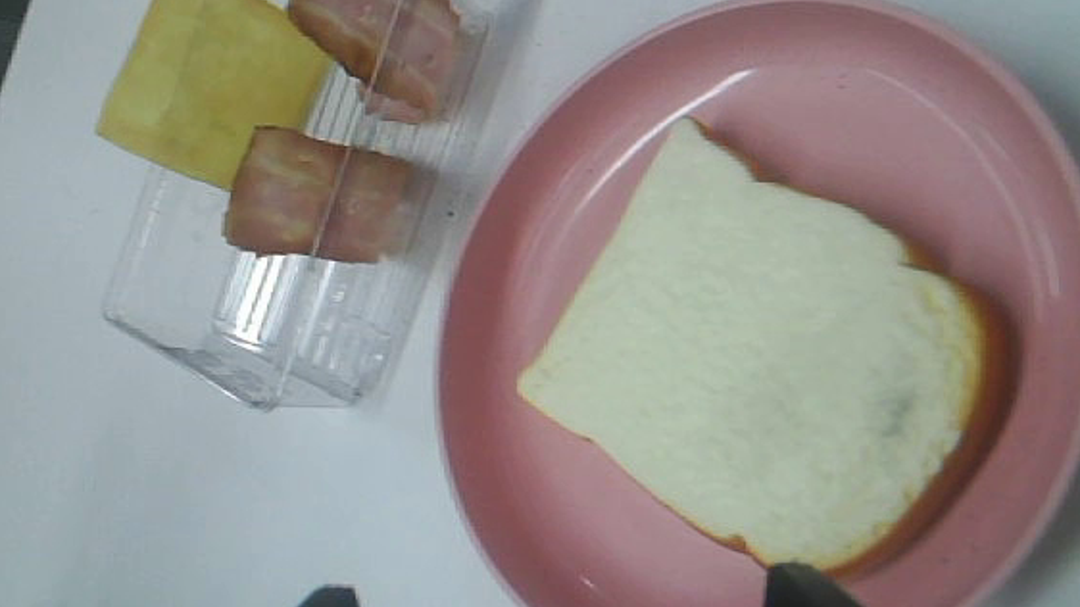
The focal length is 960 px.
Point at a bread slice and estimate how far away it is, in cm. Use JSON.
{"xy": [756, 348], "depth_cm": 27.6}
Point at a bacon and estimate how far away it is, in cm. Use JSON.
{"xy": [289, 169], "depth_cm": 33.7}
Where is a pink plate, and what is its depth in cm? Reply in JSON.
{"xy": [858, 98], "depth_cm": 28.5}
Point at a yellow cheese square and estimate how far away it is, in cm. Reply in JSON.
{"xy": [221, 66], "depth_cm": 43.5}
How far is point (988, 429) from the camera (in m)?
0.247
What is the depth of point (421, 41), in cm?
36.8
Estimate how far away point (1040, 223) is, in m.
0.249
